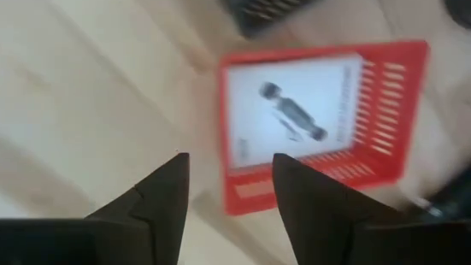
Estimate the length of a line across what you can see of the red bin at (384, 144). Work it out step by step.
Actual size ≈ 15.0 cm
Opposite edges: (221, 135), (413, 121)
Apparent size = sqrt((413 - 221)^2 + (135 - 121)^2) = 193 px
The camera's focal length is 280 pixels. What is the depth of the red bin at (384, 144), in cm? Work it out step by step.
Distance = focal length * actual size / apparent size = 280 * 15.0 / 193 = 21.8 cm
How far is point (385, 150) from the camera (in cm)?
23.4
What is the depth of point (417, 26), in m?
0.253
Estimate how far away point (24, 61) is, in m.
0.186
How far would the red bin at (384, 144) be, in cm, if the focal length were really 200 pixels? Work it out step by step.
Distance = focal length * actual size / apparent size = 200 * 15.0 / 193 = 15.5 cm
